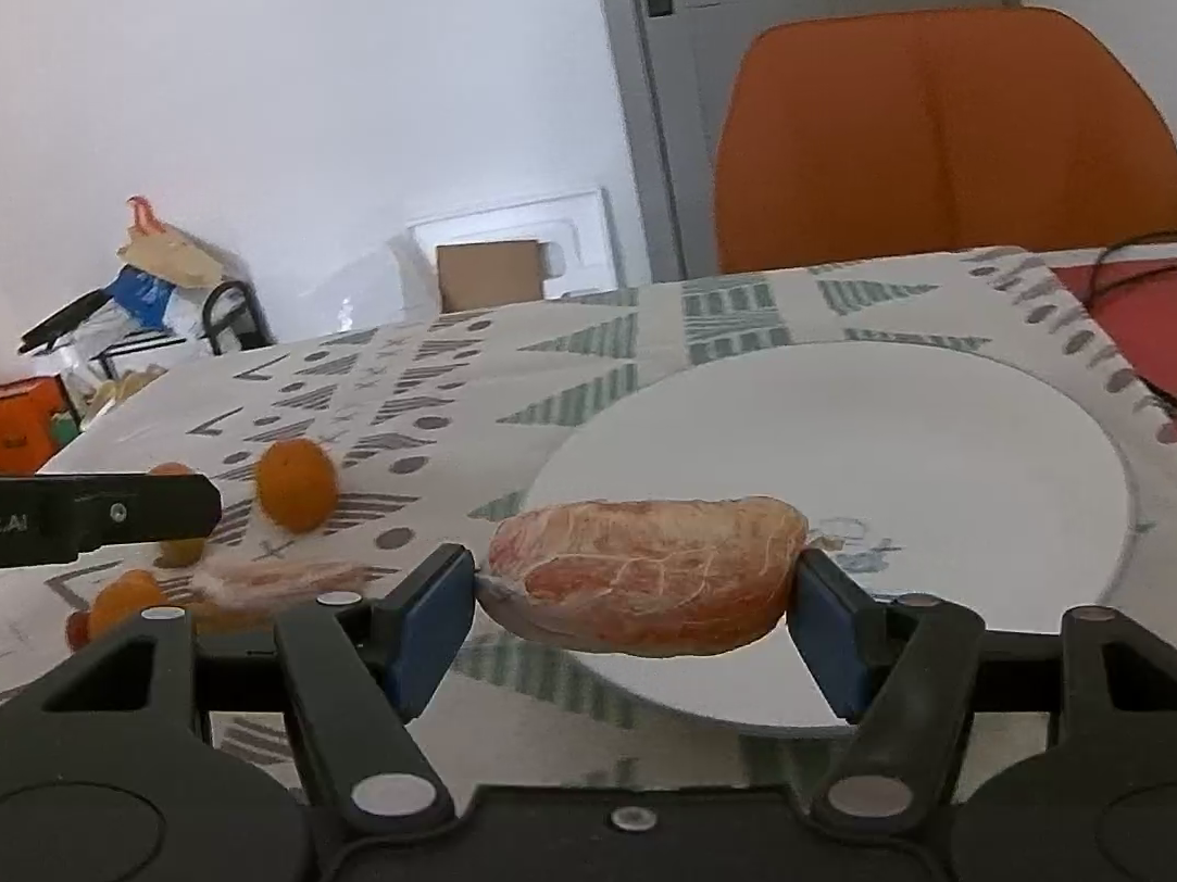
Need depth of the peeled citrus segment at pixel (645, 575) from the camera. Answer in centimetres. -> 12.2 centimetres
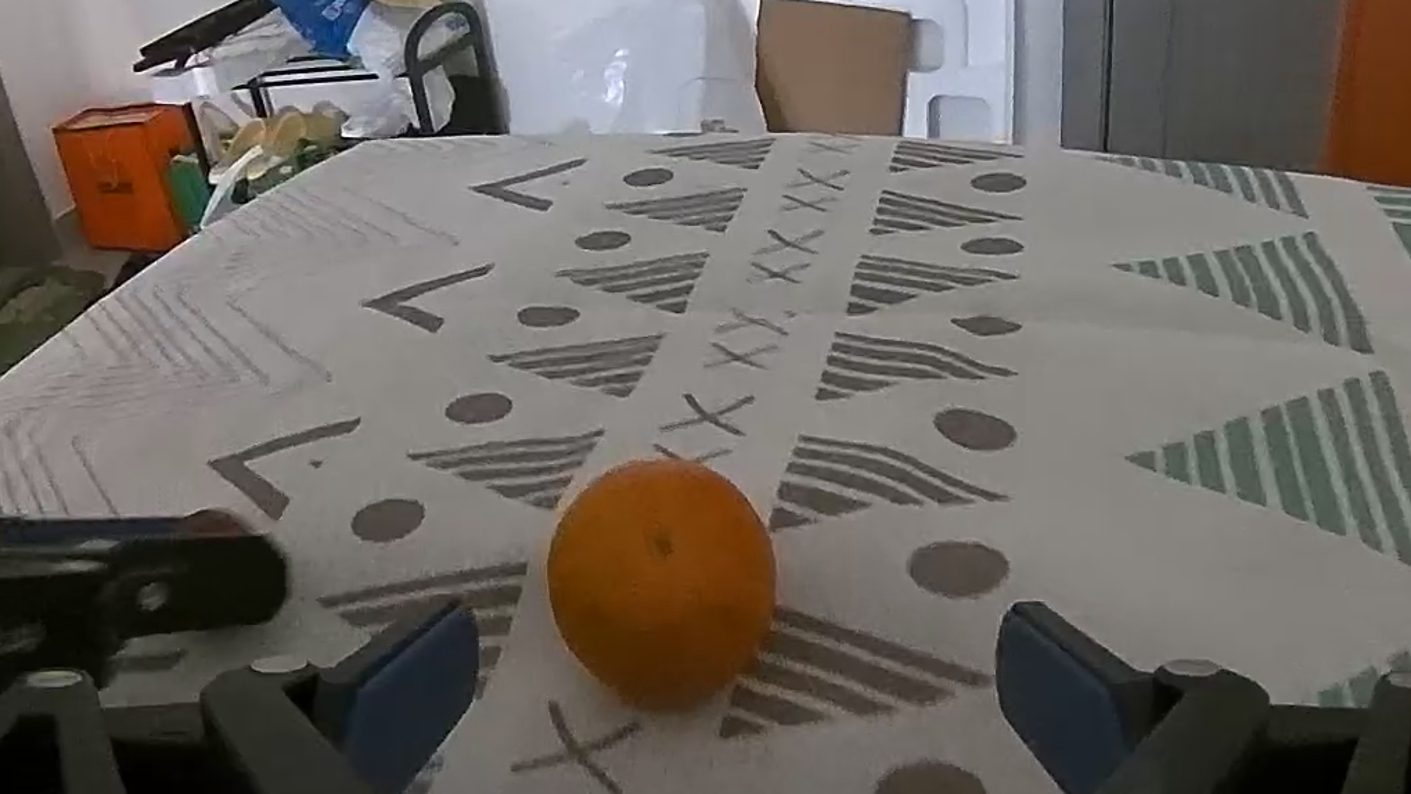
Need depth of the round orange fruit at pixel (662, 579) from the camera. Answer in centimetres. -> 17.2 centimetres
